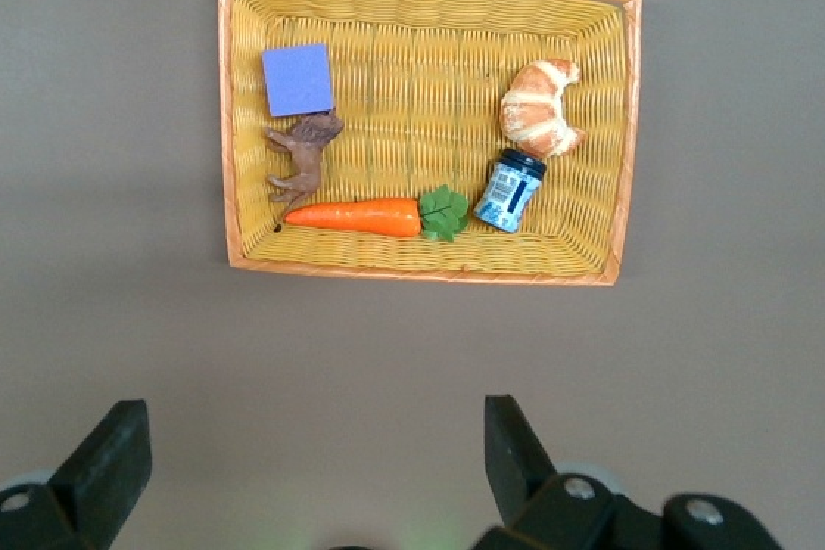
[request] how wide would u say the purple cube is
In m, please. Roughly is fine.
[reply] 0.06 m.
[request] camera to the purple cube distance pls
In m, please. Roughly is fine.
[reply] 0.53 m.
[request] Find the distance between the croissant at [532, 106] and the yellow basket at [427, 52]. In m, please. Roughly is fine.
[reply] 0.12 m.
